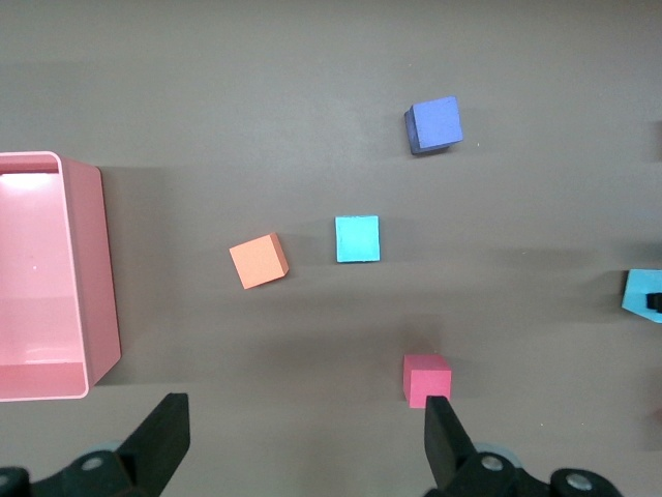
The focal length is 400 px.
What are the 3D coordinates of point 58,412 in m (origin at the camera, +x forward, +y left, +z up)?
(0.637, 0.443, -0.256)

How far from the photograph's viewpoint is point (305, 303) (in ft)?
2.029

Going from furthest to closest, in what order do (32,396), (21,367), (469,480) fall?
(21,367) → (32,396) → (469,480)

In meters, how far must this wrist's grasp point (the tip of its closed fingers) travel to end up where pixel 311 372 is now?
0.486

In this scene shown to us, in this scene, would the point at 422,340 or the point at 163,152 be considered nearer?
the point at 163,152

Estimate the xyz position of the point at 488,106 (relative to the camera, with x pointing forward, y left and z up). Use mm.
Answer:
(581, -225, 214)

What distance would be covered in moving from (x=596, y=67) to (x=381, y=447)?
0.664m

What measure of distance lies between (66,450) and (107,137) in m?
0.506

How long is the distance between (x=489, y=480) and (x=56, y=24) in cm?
73.6

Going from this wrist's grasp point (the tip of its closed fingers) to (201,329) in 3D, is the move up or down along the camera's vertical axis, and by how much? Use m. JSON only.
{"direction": "down", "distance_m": 0.057}

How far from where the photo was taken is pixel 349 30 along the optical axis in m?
0.566

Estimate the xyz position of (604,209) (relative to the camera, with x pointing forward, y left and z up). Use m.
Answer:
(0.603, -0.410, 0.066)

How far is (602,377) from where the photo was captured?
0.639 meters

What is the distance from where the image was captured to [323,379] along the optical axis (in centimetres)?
63.5

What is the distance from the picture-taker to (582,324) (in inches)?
24.69

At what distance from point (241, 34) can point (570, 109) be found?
489mm

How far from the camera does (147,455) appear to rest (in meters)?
0.116

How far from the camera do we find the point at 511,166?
1.946ft

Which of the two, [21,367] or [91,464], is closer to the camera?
[91,464]

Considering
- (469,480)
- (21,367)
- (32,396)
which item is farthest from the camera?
(21,367)

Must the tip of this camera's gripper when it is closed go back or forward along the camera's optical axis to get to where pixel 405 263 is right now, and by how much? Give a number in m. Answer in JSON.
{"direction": "forward", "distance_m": 0.447}

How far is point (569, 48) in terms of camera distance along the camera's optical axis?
572 mm

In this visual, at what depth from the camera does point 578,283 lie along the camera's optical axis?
2.029ft

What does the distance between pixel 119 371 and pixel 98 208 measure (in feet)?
0.843

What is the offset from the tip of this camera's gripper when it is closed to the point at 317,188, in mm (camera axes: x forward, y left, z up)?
(431, 15, 157)

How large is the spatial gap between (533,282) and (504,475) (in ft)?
1.910

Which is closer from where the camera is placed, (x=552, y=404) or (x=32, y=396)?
(x=32, y=396)
